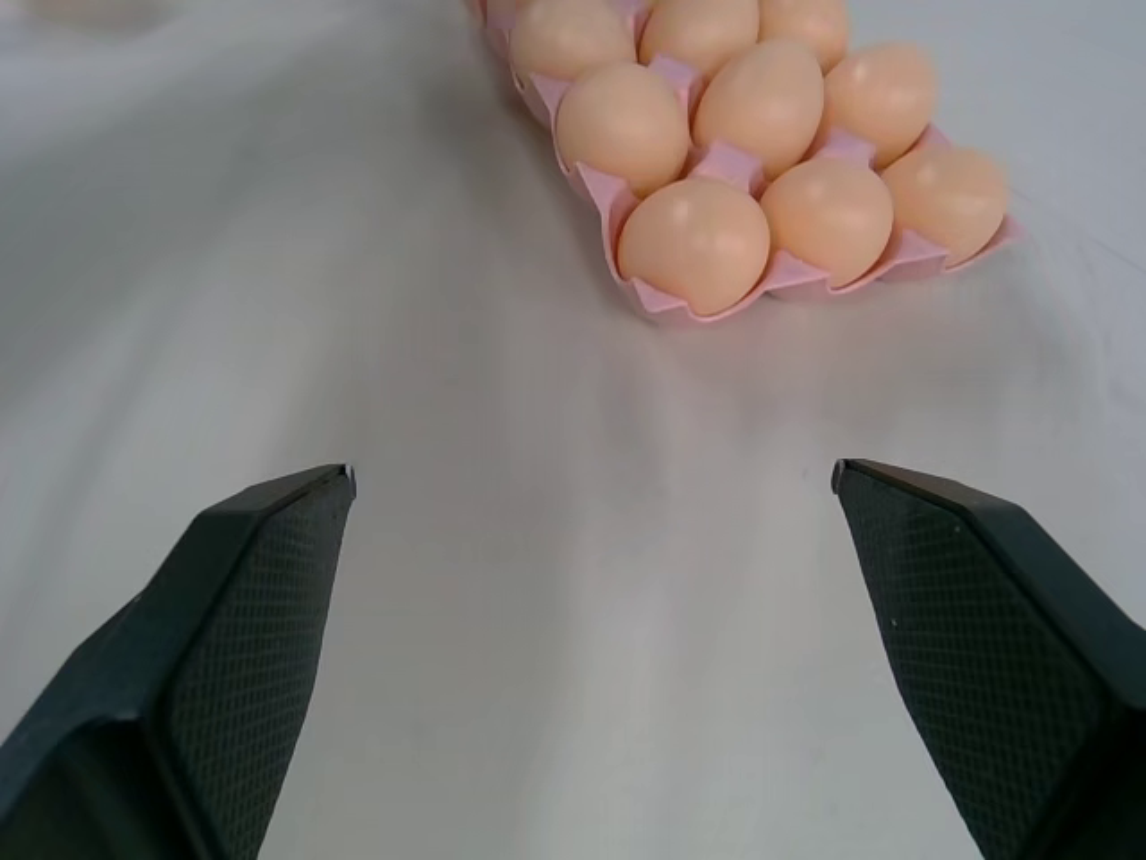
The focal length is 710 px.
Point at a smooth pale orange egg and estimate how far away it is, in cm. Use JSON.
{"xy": [829, 214], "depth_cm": 20.0}
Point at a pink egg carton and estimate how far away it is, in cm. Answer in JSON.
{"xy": [914, 258], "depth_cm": 21.4}
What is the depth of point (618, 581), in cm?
18.5
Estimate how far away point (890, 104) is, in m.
0.23
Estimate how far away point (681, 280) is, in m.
0.19
